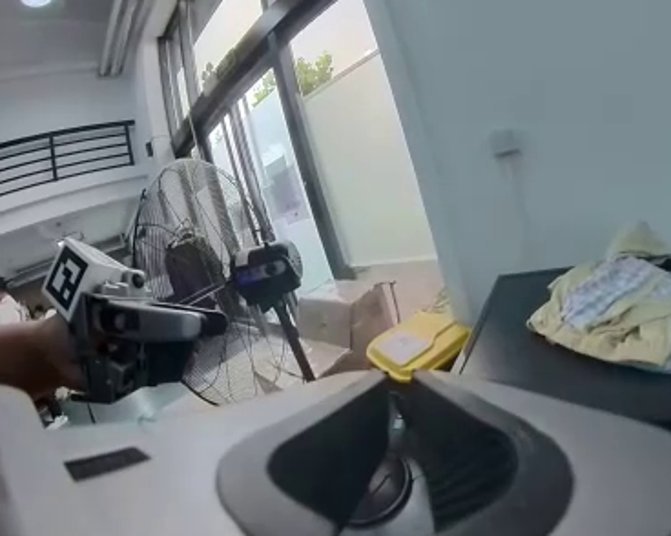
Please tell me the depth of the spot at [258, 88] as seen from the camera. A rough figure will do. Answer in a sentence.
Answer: Relative to the camera, the spot at [258, 88] sits at a depth of 2.1 m.
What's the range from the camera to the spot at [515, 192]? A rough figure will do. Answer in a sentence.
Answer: The spot at [515, 192] is at a depth of 0.8 m.
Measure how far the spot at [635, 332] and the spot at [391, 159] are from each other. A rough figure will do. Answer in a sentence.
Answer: The segment joining the spot at [635, 332] and the spot at [391, 159] has a length of 1.4 m.
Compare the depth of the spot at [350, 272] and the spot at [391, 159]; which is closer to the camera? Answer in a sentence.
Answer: Looking at the spot at [350, 272] and the spot at [391, 159], what sits nearer the lens is the spot at [391, 159].
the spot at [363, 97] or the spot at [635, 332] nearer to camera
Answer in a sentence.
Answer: Measured from the camera, the closer of the spot at [363, 97] and the spot at [635, 332] is the spot at [635, 332].
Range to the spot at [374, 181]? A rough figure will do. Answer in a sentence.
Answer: The estimated depth of the spot at [374, 181] from the camera is 1.6 m.
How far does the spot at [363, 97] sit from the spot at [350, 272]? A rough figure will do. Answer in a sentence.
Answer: As the crow flies, the spot at [350, 272] to the spot at [363, 97] is 1.2 m.
